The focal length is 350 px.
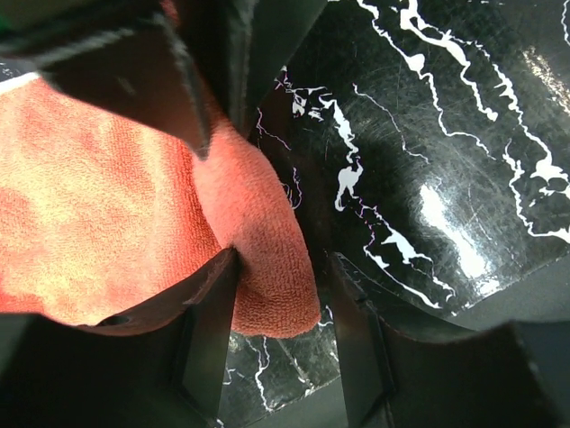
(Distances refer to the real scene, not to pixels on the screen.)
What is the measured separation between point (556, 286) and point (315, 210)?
0.108m

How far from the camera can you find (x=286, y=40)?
0.079m

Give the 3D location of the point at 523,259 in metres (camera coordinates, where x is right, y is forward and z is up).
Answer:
(0.102, 0.147, -0.019)

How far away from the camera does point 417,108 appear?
0.498 feet

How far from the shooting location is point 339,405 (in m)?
0.177

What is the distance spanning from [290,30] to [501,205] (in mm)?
121

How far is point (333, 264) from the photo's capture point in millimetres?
139

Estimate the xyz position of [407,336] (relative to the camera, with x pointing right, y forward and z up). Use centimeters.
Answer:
(2.2, 6.2, -2.2)

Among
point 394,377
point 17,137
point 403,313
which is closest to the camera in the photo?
point 394,377

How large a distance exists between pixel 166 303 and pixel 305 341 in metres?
0.106

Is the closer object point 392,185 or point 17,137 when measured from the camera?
point 392,185

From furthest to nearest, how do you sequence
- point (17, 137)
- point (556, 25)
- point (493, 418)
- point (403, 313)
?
1. point (17, 137)
2. point (556, 25)
3. point (403, 313)
4. point (493, 418)

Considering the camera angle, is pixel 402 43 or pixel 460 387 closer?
pixel 460 387

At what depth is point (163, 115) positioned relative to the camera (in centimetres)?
8.1

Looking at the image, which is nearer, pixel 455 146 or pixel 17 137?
pixel 455 146

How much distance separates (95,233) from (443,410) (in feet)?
0.598

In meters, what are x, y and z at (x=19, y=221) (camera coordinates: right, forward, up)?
(-0.146, 0.192, -0.004)

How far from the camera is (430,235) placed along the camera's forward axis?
15.6 centimetres

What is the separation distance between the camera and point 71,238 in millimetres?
186

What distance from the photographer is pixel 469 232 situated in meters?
0.152

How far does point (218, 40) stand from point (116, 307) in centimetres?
15.4

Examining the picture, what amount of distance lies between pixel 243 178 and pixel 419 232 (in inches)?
3.27

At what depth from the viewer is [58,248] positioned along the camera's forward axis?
0.188m
